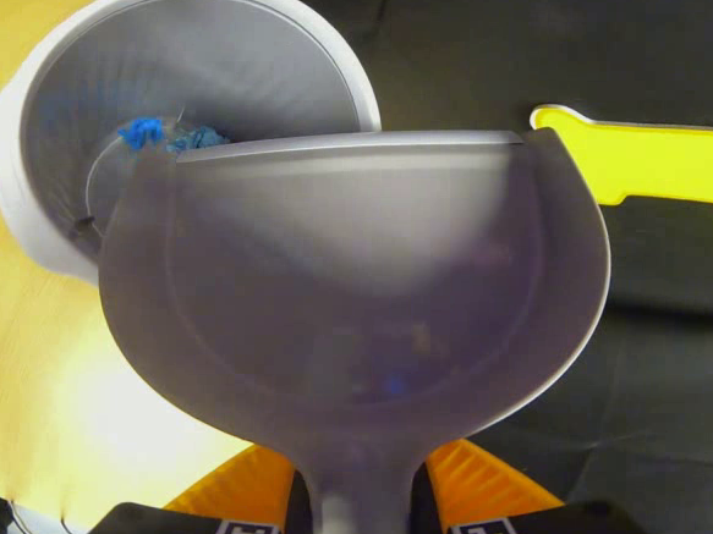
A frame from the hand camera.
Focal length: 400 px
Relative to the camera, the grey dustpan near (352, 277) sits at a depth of 6.9 inches.
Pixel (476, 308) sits 6.6 inches from the camera.
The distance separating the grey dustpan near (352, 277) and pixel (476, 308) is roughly 2.3 inches.
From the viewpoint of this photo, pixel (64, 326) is 13.2 inches away.
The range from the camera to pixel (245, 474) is 3.9 inches.
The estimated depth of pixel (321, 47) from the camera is 9.6 inches.
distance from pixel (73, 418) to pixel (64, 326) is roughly 4.9 inches
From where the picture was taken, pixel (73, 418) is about 13.0 inches away.
